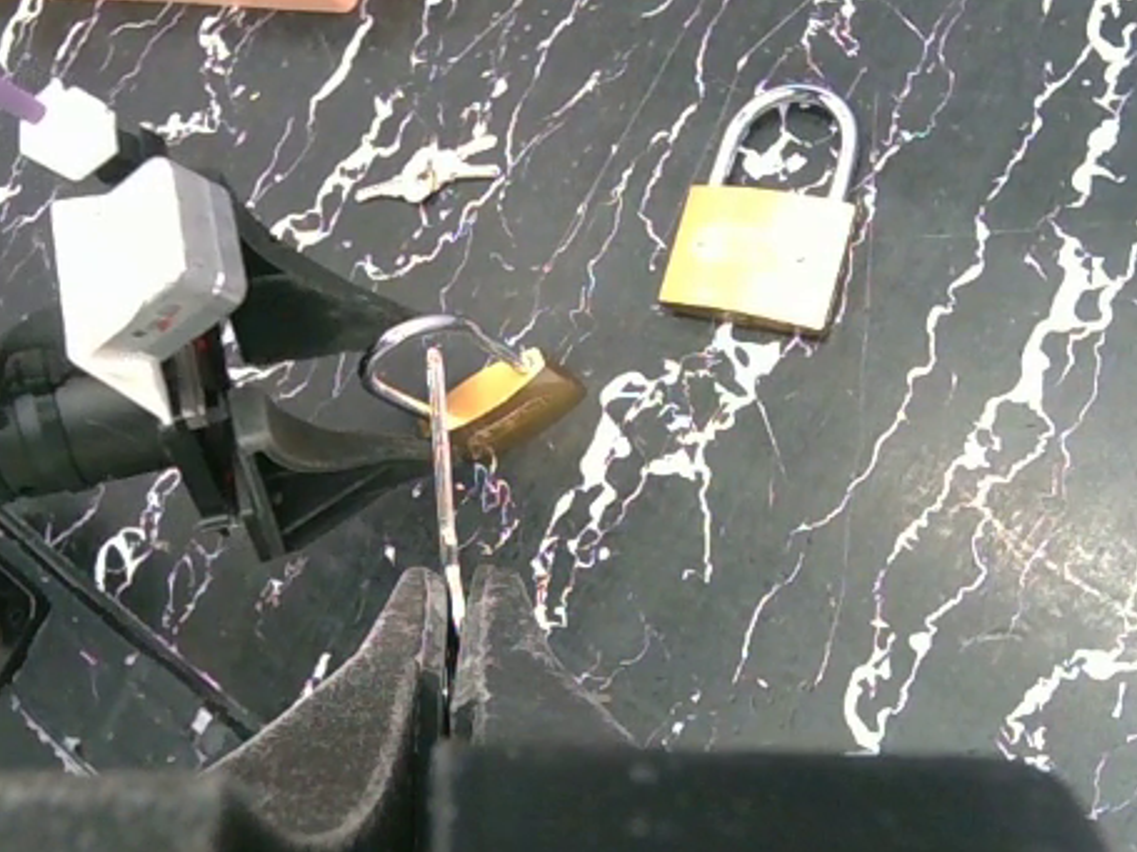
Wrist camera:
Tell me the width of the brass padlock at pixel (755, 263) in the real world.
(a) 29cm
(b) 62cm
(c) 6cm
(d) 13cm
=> c
